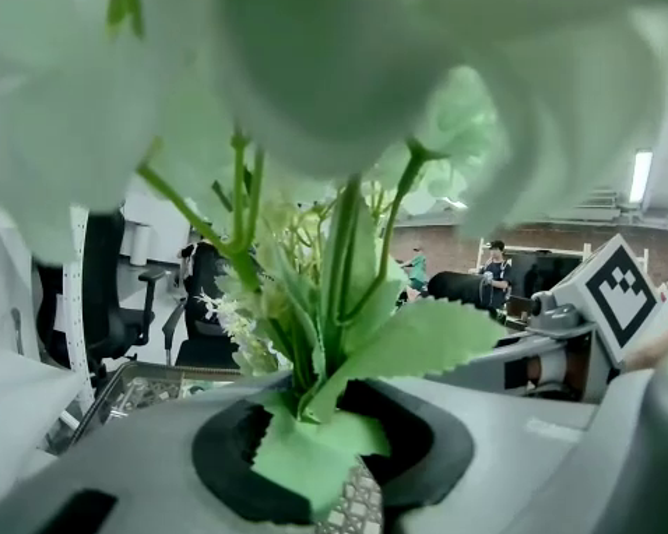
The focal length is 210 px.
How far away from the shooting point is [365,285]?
3.73 inches

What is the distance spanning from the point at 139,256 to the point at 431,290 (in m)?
3.997

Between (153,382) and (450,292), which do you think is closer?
(153,382)

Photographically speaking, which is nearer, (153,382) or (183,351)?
(153,382)

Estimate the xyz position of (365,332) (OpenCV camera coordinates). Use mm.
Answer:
(15, 30, 94)

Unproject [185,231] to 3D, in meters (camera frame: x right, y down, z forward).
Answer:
(-2.568, -0.628, 3.130)

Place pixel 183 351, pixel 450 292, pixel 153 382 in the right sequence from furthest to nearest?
pixel 450 292 > pixel 183 351 > pixel 153 382

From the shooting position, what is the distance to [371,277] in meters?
0.095

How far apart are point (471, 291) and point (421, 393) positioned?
3.405ft

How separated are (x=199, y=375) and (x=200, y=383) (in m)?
0.064

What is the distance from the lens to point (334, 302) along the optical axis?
9.3 centimetres

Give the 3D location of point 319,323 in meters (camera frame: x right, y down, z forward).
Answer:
(-0.006, 0.025, 0.092)

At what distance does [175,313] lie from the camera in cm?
78.6

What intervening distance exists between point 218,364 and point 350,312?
0.999m

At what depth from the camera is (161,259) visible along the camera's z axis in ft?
9.663

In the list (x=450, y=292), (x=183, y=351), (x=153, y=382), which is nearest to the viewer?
(x=153, y=382)

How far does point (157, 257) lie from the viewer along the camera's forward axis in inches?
114.37

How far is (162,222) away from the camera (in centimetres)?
290.0

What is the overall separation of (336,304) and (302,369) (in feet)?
0.120

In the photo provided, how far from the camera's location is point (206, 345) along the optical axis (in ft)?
3.078

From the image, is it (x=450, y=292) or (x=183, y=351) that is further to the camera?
(x=450, y=292)

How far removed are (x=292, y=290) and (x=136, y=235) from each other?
4.038 meters

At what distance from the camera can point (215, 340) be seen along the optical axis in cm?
102.2
